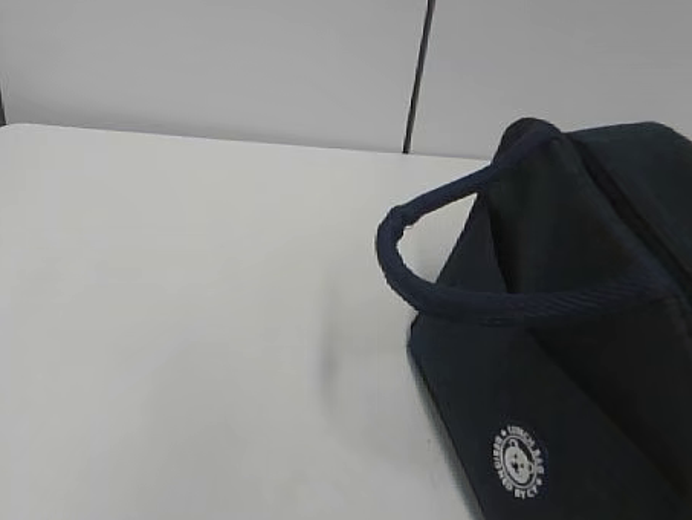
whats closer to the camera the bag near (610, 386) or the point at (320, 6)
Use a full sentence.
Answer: Checking the bag near (610, 386) against the point at (320, 6), the one with less depth is the bag near (610, 386).
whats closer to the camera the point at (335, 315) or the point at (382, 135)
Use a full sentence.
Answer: Checking the point at (335, 315) against the point at (382, 135), the one with less depth is the point at (335, 315).
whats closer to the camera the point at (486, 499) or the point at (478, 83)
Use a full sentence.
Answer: Checking the point at (486, 499) against the point at (478, 83), the one with less depth is the point at (486, 499).
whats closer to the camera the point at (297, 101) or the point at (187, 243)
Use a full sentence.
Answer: Checking the point at (297, 101) against the point at (187, 243), the one with less depth is the point at (187, 243).
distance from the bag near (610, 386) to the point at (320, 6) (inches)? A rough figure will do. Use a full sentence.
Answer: The distance separating the bag near (610, 386) and the point at (320, 6) is roughly 15 inches.
